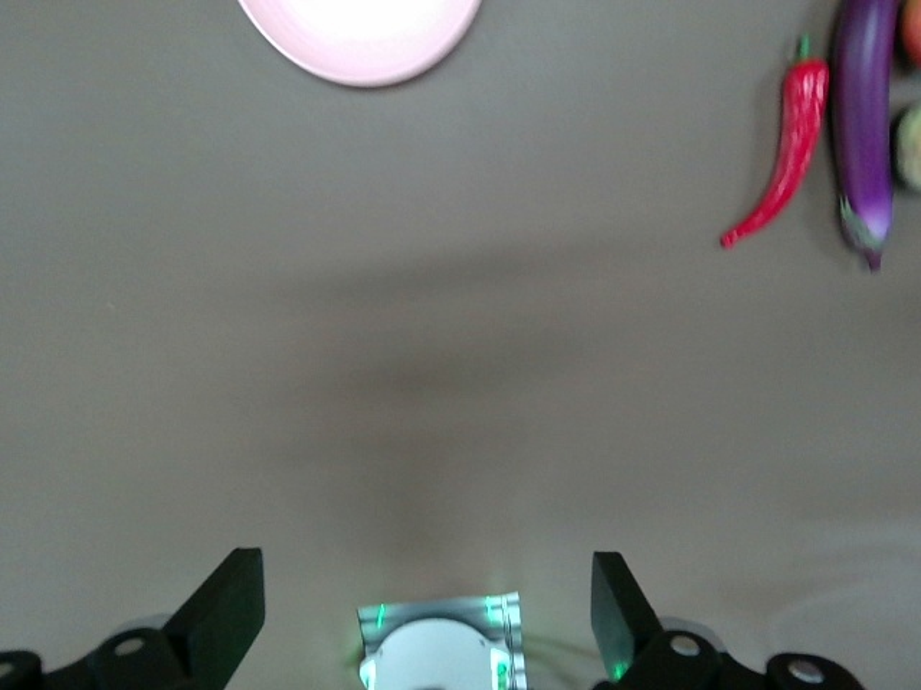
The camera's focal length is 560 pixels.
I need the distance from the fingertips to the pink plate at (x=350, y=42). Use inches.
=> My estimate: 16.5 inches.
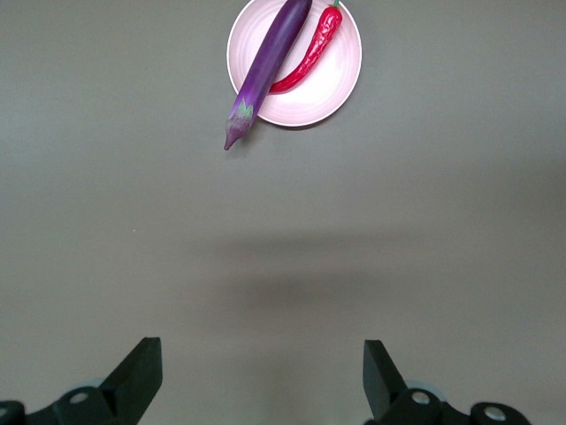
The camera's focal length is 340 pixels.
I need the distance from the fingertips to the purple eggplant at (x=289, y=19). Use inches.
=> My estimate: 17.7 inches.
